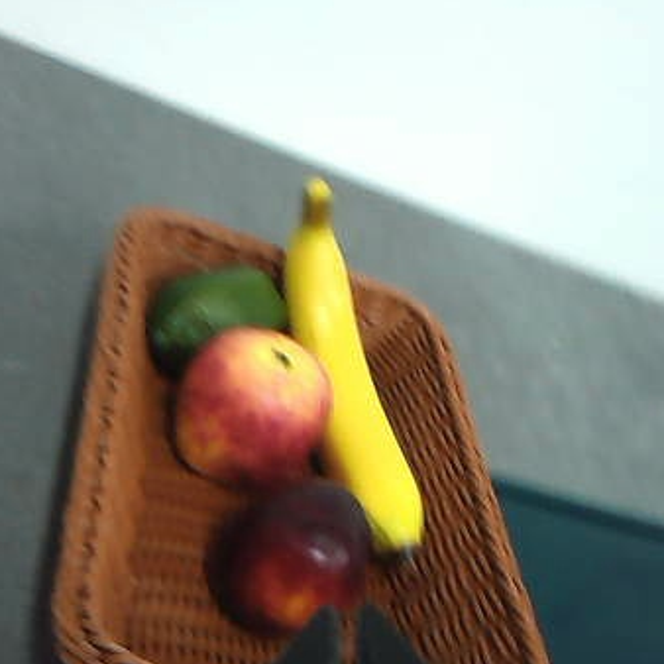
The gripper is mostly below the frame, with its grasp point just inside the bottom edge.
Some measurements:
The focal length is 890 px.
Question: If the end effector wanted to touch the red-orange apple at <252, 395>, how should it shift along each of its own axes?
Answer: Left 4.3 cm, down 5.5 cm, forward 25.8 cm.

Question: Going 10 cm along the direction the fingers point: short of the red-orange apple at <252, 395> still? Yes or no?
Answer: Yes.

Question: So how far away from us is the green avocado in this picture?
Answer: Approximately 43.3 cm.

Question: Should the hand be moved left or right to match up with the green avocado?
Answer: Left.

